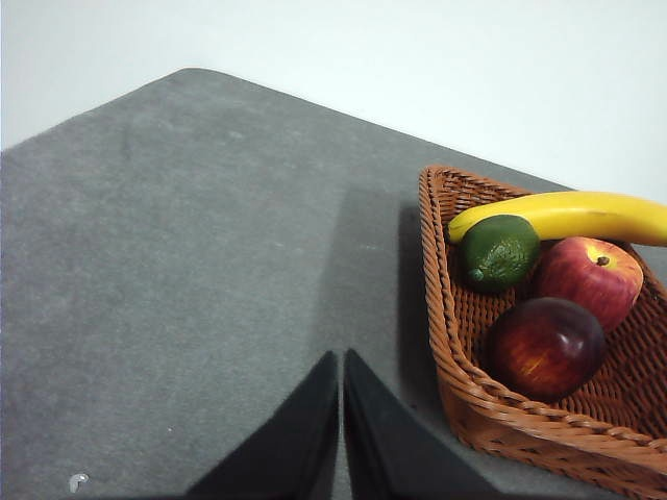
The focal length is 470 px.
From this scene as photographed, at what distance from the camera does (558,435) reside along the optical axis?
210 millimetres

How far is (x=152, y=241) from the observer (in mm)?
327

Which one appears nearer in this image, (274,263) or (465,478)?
(465,478)

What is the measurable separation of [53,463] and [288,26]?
59.3 centimetres

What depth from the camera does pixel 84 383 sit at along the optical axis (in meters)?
0.227

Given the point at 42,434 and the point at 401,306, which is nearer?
the point at 42,434

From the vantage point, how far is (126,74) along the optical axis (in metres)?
0.696

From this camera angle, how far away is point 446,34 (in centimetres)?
62.1

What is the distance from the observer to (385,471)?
72mm

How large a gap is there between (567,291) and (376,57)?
443mm

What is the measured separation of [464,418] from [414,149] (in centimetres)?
48.1

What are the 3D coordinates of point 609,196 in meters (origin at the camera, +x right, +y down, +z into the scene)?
(0.226, -0.046, 0.402)

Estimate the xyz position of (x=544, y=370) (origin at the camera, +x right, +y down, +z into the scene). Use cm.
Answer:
(11.2, 6.6, 26.3)

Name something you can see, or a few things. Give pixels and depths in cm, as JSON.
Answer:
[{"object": "plum", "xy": [544, 347], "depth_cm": 26.3}, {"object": "apple", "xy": [593, 275], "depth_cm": 32.4}, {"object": "basket", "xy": [490, 418], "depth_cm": 21.3}]

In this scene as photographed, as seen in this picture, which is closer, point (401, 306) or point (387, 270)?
point (401, 306)

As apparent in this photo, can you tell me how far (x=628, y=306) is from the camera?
12.84 inches

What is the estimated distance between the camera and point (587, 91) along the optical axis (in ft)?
2.084

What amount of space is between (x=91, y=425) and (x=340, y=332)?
0.149m
